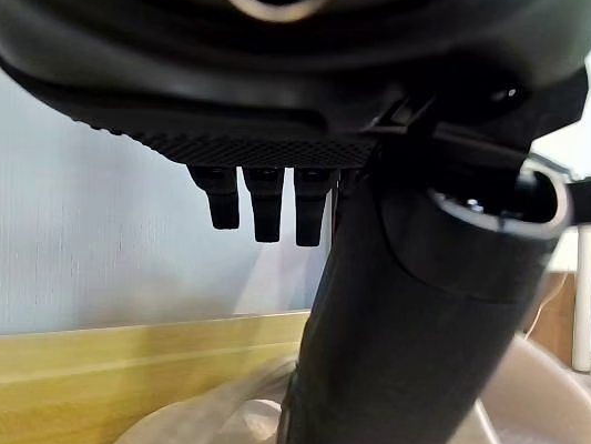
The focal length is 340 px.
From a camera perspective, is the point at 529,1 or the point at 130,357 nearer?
the point at 529,1

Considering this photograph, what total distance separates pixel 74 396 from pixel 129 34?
22.1cm

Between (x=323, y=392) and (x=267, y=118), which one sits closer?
(x=267, y=118)

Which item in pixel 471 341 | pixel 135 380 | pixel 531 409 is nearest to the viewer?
pixel 471 341

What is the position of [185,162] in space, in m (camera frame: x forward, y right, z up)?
(0.089, -0.029, 0.016)

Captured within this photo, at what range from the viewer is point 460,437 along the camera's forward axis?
145 millimetres

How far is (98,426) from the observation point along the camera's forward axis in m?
0.199

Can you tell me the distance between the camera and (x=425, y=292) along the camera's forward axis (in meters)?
0.060

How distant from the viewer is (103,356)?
20.6 centimetres

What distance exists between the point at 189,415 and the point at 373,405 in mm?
127

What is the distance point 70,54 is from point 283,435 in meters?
0.109

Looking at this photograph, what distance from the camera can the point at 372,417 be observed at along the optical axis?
3.07 inches

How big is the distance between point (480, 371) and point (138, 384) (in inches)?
8.37

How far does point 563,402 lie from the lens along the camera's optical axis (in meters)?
0.168

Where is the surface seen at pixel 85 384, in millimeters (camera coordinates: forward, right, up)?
(199, -124, -96)

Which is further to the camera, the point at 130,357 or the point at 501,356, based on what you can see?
the point at 130,357

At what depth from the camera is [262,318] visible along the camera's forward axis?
26.7 centimetres

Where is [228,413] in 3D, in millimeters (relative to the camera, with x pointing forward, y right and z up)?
(161, -32, -92)

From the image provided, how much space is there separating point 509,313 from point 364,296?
1.07 inches

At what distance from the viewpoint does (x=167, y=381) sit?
22.3 cm

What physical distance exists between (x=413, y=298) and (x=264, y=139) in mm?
44

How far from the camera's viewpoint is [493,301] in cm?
6.1

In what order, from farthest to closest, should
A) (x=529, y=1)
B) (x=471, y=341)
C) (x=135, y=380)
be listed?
(x=135, y=380) > (x=471, y=341) > (x=529, y=1)
